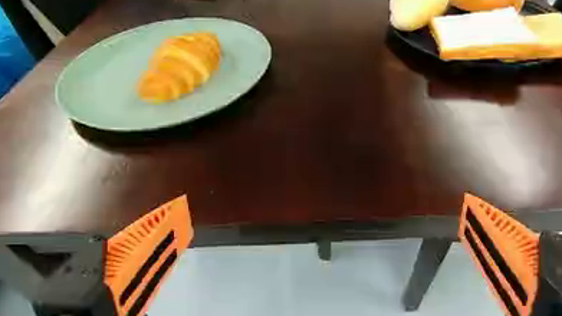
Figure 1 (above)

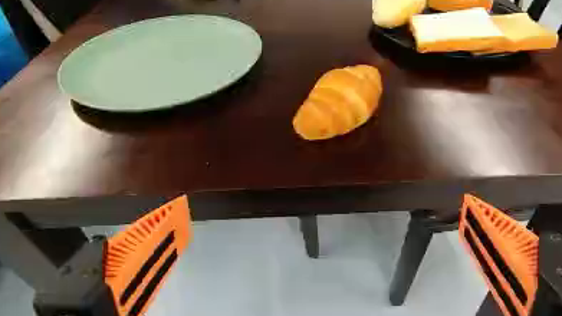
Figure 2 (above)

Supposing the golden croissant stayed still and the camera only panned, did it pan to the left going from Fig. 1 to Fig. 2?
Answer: yes
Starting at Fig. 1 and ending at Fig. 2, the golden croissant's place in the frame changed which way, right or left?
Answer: right
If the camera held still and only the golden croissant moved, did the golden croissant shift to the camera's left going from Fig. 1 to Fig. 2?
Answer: no
